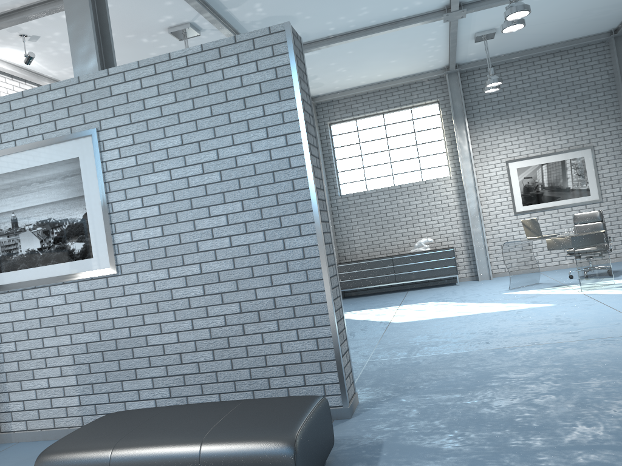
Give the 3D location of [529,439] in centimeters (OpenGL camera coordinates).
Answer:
(106, -100, -260)

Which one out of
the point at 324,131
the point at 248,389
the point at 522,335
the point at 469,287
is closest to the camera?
the point at 248,389

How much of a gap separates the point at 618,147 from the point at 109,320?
9194 mm

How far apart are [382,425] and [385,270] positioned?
6985mm

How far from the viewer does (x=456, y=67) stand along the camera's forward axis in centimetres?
996

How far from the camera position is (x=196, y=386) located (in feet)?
11.7

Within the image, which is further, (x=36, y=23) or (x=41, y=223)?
(x=36, y=23)

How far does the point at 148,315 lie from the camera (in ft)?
11.9

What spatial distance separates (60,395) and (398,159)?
810cm

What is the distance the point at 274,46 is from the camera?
11.2 feet

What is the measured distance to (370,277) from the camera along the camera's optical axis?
1006 cm

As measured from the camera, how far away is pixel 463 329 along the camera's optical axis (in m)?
5.58

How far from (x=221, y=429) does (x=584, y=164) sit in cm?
921

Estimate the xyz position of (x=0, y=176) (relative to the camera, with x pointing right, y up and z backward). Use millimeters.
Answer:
(-2246, 411, -3901)

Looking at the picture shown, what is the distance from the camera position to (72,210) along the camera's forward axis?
376cm

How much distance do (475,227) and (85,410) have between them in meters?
7.79

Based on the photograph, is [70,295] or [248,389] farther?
[70,295]

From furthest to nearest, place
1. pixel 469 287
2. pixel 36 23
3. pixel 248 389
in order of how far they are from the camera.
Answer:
pixel 469 287 → pixel 36 23 → pixel 248 389

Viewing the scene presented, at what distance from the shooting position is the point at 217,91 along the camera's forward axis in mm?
3500

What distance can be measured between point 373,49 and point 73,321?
6.40 meters

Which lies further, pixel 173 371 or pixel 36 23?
pixel 36 23

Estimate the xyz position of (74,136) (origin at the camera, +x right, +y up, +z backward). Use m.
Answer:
(-1.64, 0.67, -3.74)

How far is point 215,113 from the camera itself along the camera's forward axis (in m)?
3.51
